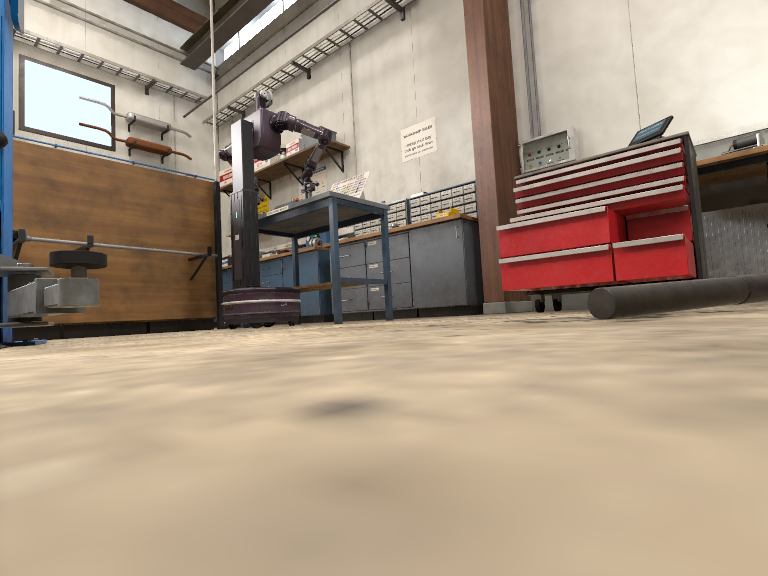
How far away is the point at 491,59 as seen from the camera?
3.799m

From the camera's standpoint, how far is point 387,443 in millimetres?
117

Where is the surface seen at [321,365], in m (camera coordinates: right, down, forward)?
(-0.048, 0.059, 0.325)

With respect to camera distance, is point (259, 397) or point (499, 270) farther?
point (499, 270)

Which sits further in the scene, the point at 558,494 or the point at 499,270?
the point at 499,270

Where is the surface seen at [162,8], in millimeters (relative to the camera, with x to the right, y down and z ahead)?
(-3769, -4756, 7219)

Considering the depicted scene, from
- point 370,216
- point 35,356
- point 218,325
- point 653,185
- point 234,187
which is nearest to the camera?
point 35,356

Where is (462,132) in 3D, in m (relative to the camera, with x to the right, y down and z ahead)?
(0.843, -1.670, 4.555)

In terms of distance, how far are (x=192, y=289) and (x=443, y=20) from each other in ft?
12.973

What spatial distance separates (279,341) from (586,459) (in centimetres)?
70.5

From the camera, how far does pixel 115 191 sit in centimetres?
298.4

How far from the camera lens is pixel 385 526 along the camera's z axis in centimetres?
7.1

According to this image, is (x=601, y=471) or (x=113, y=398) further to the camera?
(x=113, y=398)

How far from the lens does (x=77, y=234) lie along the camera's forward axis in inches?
109.89

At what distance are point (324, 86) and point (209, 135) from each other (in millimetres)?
2966

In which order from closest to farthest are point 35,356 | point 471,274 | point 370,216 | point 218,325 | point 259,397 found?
1. point 259,397
2. point 35,356
3. point 370,216
4. point 218,325
5. point 471,274

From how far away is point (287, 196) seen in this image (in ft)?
21.456

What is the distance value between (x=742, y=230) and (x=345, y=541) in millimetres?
3831

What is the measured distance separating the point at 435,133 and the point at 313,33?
2.915m

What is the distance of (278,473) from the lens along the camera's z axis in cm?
9.9

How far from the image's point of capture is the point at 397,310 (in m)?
4.312

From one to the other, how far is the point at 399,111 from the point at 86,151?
4697 mm

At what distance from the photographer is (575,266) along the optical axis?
2.235 meters
